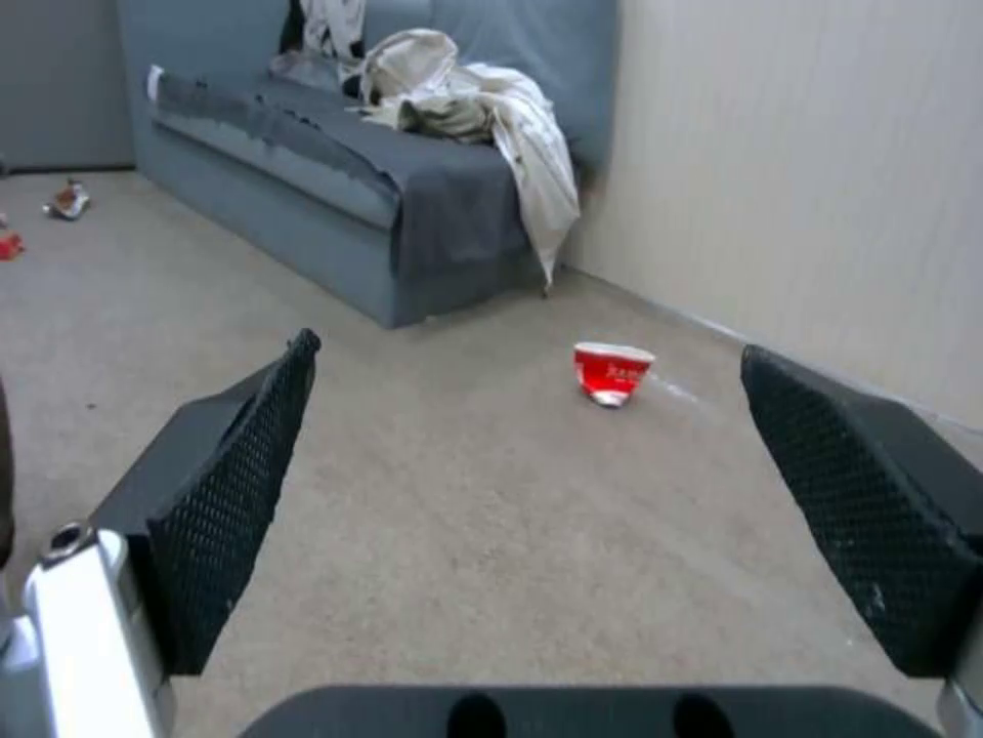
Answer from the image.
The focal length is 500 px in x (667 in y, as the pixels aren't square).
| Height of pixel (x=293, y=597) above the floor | 0.0cm |
